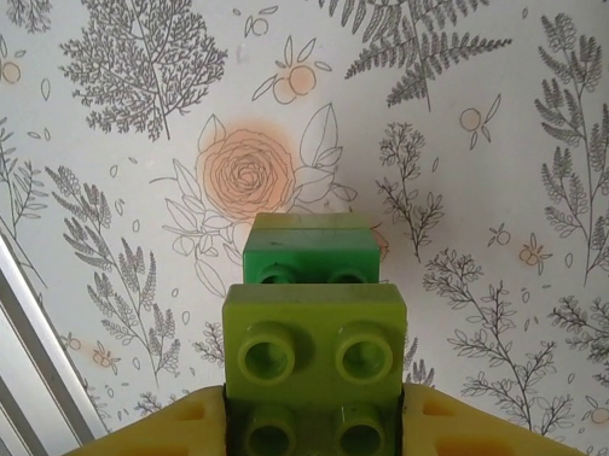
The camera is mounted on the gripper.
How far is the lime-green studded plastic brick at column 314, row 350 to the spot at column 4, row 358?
Around 21.5 centimeters.

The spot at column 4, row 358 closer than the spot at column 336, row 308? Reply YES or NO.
NO.

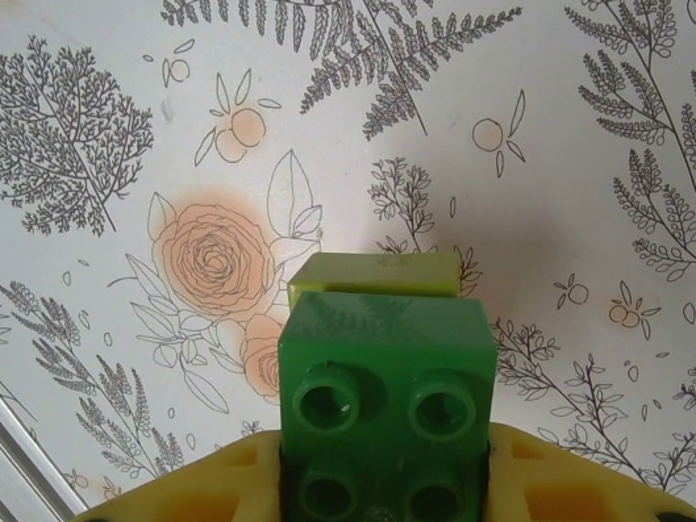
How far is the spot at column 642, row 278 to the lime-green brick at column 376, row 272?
Around 8.5 centimeters.

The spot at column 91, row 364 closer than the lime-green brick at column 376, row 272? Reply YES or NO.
NO.

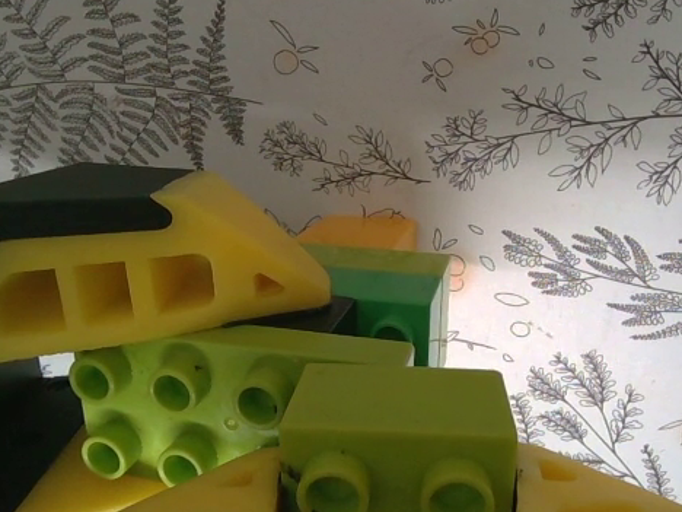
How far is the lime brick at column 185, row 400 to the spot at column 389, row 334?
Around 4.2 centimeters.

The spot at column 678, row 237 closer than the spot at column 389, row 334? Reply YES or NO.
NO.

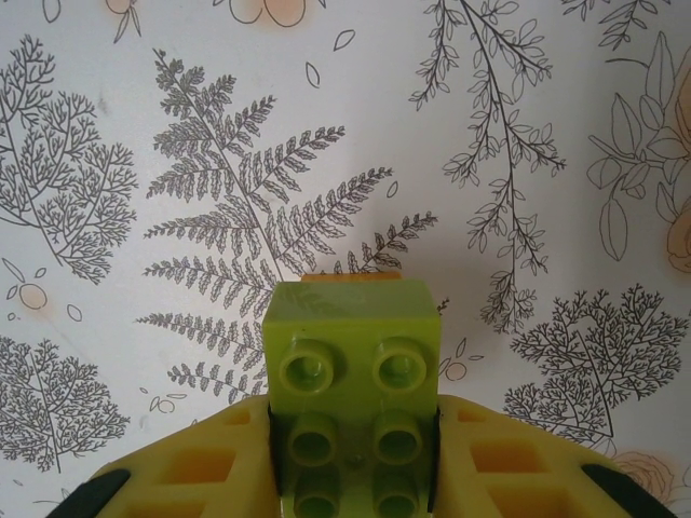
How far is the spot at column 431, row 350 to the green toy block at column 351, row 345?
Around 1.5 centimeters.

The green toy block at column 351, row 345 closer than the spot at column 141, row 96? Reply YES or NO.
YES.

